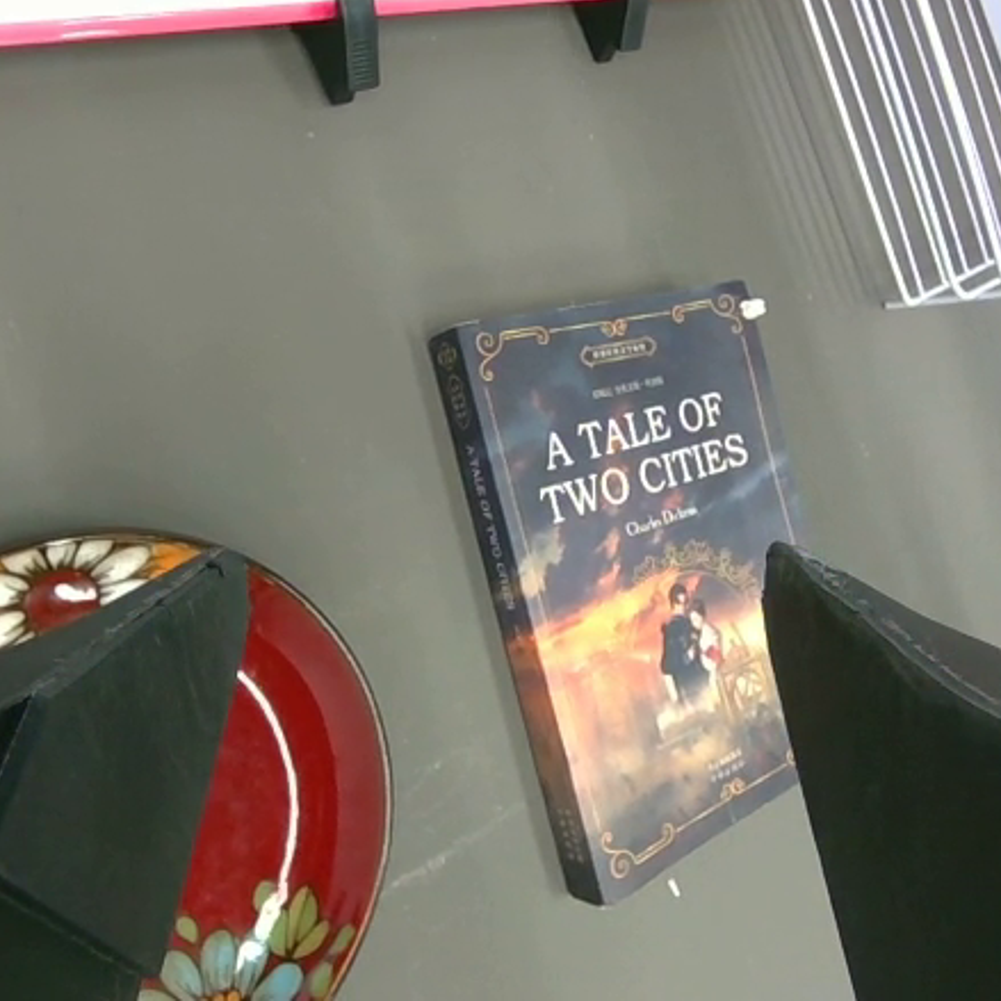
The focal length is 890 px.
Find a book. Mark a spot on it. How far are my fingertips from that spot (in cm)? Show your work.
Where the fingertips would meet: pixel (500, 570), depth ≈ 14.9 cm
Book: pixel (616, 436), depth ≈ 34.1 cm
Ahead = object depth − fingertip depth = 34.1 − 14.9 = 19.2 cm
Right of the fingertips ≈ 4.6 cm
Down from the fingertips ≈ -2.6 cm
Total distance = √(ahead² + right² + down²) = √(19.2² + 4.6² + (-2.6)²) = 19.9 cm
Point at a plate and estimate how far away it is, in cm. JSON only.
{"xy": [288, 858], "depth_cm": 26.0}
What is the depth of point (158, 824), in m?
0.113
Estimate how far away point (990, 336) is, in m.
0.563
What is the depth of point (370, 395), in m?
0.308
